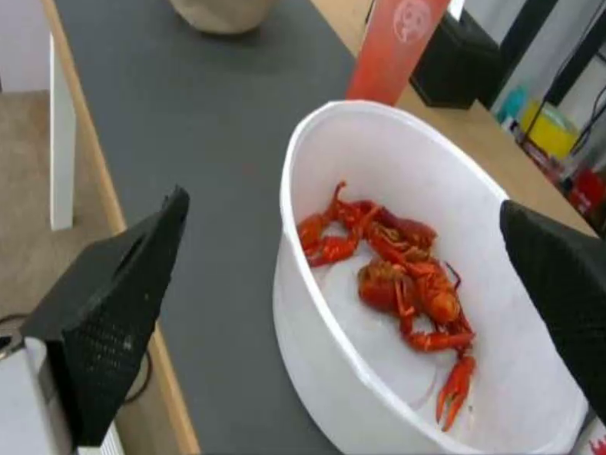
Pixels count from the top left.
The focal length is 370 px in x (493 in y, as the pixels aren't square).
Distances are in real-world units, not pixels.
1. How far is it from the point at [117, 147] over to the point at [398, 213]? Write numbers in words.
eleven inches
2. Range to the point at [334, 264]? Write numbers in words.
fourteen inches
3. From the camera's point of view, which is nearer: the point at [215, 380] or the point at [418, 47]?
the point at [215, 380]
